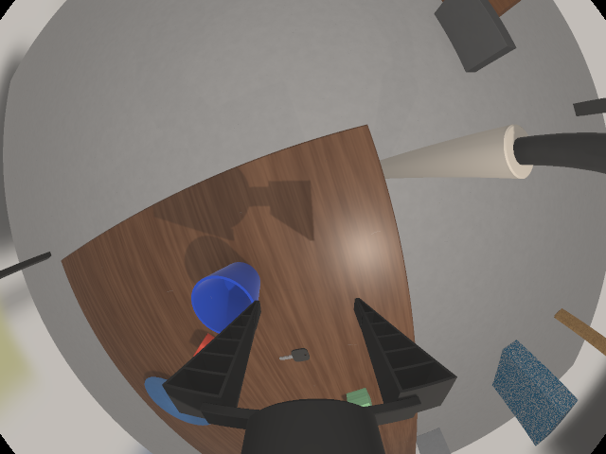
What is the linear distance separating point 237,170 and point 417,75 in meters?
1.35

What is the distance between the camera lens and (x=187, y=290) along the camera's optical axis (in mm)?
313

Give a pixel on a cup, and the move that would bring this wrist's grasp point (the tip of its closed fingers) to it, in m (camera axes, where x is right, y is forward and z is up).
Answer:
(224, 295), offset (-0.111, 0.105, -0.027)

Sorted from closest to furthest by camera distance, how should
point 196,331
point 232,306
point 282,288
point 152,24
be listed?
point 232,306
point 282,288
point 196,331
point 152,24

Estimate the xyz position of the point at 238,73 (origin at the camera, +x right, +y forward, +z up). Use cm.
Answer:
(-37.1, 106.6, 88.1)

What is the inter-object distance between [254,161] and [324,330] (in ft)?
0.85

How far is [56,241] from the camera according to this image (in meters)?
1.35

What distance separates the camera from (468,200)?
1.15m

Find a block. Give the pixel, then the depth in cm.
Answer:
[360,397], 32.3 cm

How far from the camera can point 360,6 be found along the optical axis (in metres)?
0.94

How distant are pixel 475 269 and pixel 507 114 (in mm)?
1143

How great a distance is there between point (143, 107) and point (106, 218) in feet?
2.79

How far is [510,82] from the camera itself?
953 mm

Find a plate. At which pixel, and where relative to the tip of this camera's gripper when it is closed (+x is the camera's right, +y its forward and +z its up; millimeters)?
(166, 402), offset (-345, 190, -371)

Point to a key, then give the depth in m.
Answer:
(297, 355), 0.324 m

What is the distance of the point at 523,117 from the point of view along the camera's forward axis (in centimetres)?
100.1

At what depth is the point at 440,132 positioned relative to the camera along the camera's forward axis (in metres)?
1.09

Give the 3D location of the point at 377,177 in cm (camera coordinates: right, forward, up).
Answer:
(9.3, 27.2, 6.2)

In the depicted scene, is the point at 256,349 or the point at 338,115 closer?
the point at 256,349

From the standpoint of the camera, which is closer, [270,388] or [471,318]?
[270,388]

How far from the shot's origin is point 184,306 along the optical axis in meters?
0.32
